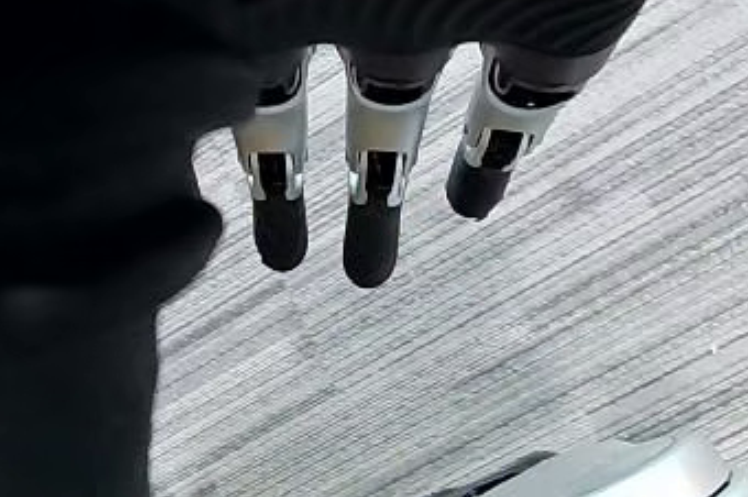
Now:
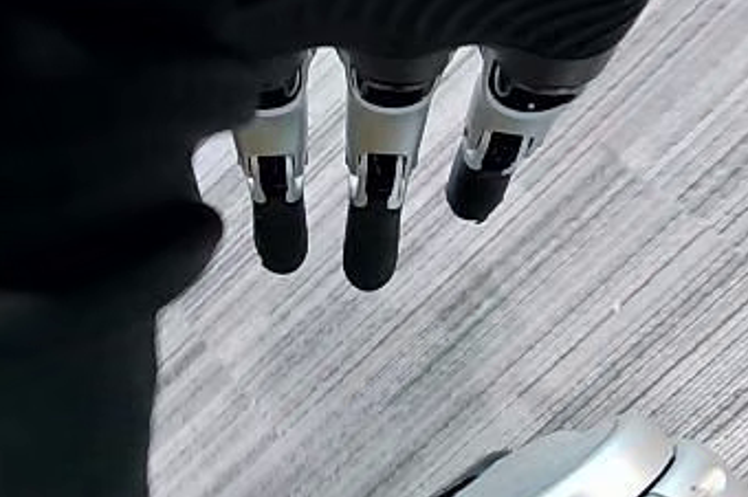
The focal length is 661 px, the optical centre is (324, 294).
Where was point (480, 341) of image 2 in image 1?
[564, 349]
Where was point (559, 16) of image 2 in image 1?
on the gripper
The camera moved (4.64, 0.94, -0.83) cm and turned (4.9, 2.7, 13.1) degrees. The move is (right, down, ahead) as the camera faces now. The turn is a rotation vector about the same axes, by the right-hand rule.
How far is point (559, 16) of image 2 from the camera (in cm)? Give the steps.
In image 1: it moves with the camera, so can't triangulate
Depth by eye ~ 8.1 cm
